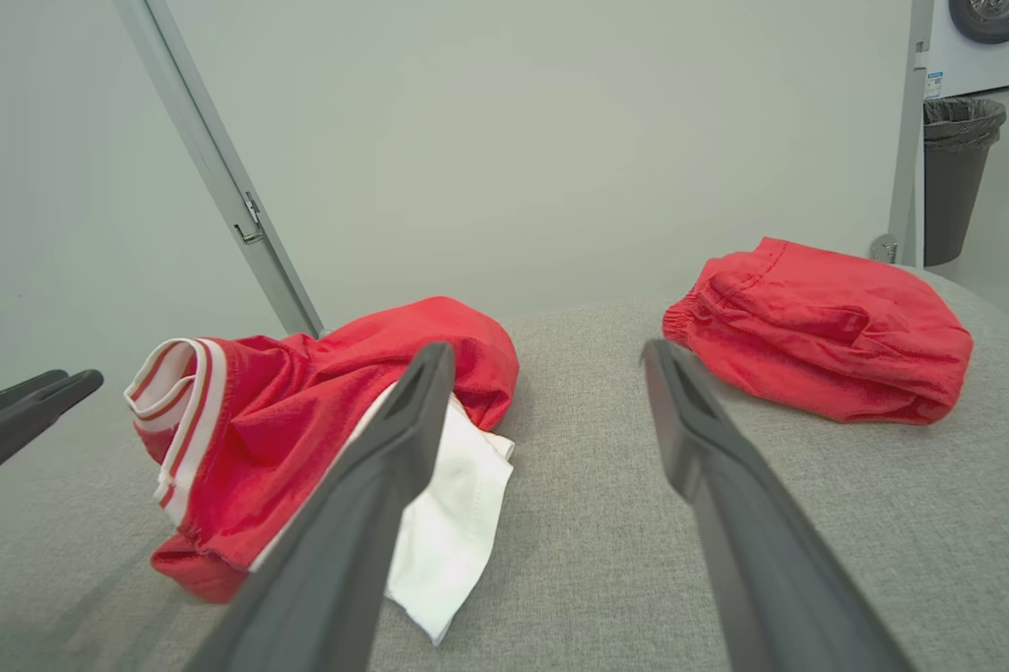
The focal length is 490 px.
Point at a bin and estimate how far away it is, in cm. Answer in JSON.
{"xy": [955, 175], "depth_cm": 91.4}
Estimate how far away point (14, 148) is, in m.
0.70
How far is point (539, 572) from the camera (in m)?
0.22
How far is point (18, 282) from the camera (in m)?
0.82
